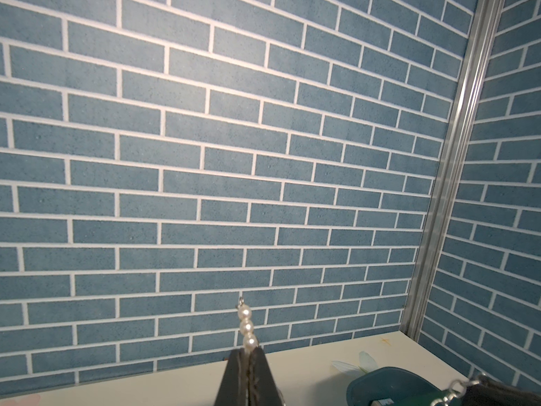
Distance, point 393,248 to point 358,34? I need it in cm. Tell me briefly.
Point 358,34 lies at a distance from point 393,248 of about 44.3 cm.

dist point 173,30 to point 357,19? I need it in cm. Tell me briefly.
The Euclidean distance from point 173,30 to point 357,19 measures 33.2 cm.

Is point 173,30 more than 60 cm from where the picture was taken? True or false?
False.

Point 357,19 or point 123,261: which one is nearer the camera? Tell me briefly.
Of the two, point 357,19 and point 123,261, the one nearest the camera is point 123,261.

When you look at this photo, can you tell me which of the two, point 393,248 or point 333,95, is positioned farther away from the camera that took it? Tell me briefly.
Seen from the camera, of point 393,248 and point 333,95 the further one is point 393,248.

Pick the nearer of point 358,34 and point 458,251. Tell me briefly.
In the comparison between point 358,34 and point 458,251, the closer to the camera is point 358,34.

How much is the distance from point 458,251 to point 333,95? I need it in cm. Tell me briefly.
Point 458,251 and point 333,95 are 45.1 cm apart.

